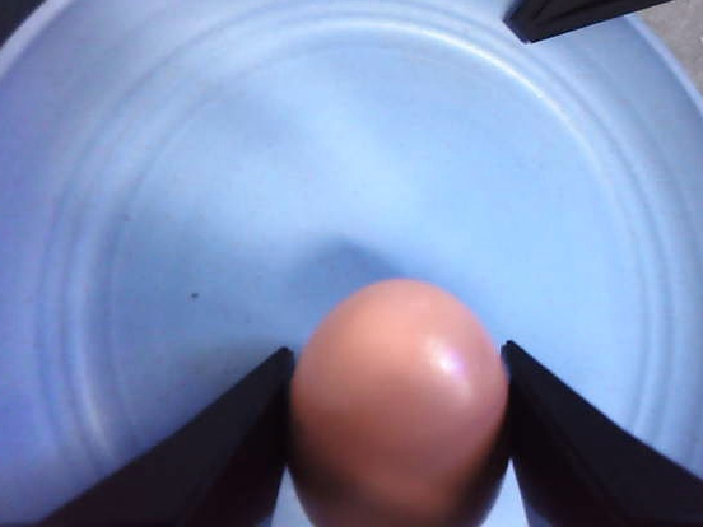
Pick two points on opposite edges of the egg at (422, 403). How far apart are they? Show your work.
Actual size ≈ 4.0 cm
Endpoints: (291, 403), (506, 403)
Size in pixels = 506 - 291 = 215 px
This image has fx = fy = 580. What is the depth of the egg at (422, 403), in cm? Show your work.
Depth = focal length × actual size / size in pixels = 580 × 4.0 / 215 = 10.8 cm
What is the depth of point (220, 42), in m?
0.157
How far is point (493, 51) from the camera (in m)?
0.184
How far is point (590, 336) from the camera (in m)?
0.178
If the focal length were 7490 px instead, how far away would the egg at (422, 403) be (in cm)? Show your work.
Depth = focal length × actual size / size in pixels = 7490 × 4.0 / 215 = 139.3 cm
